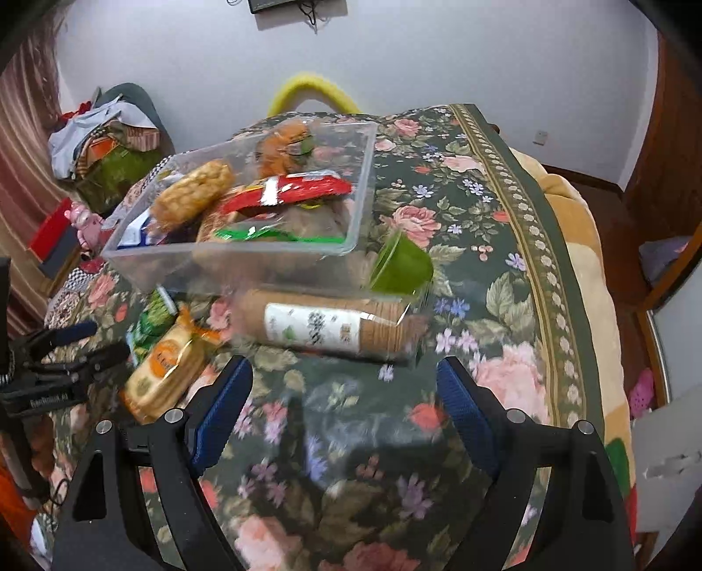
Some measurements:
[INFO] pixel (419,419)/pixel (148,345) closer to camera: pixel (419,419)
[INFO] pixel (534,127)/pixel (572,241) closer to camera: pixel (572,241)
[INFO] pixel (419,217)/pixel (276,164) closer to camera: pixel (276,164)
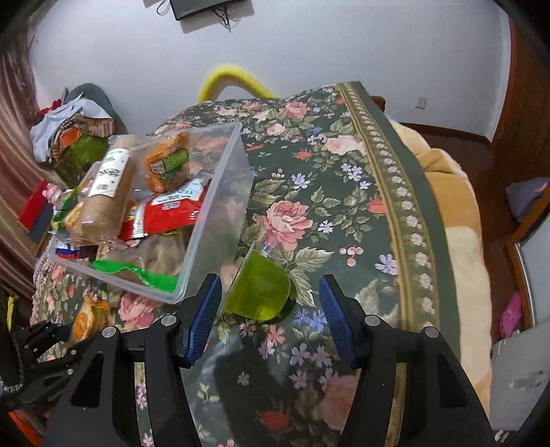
[INFO] pixel (180,189)/pixel (351,146) closer to camera: pixel (180,189)
[INFO] pixel (123,160)/pixel (402,123) closer to camera: pixel (123,160)
[INFO] pixel (288,199)/pixel (176,88) closer to camera: pixel (288,199)
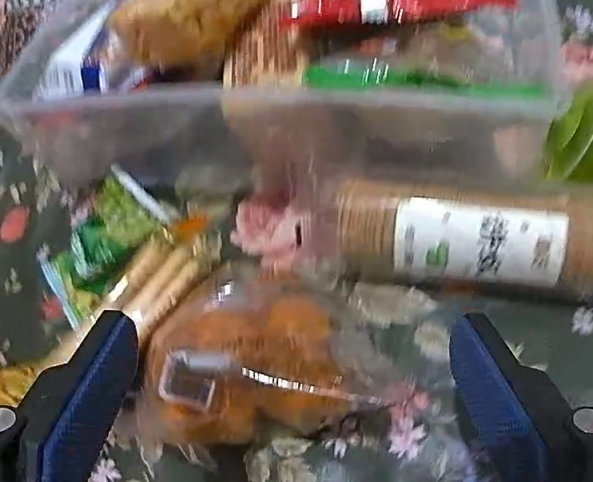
[INFO] pixel (197,28)/pixel (225,215) closer to camera: pixel (197,28)
[INFO] pixel (130,125)/pixel (413,246) closer to camera: pixel (413,246)
[INFO] pixel (173,466)/pixel (308,246) closer to camera: pixel (173,466)
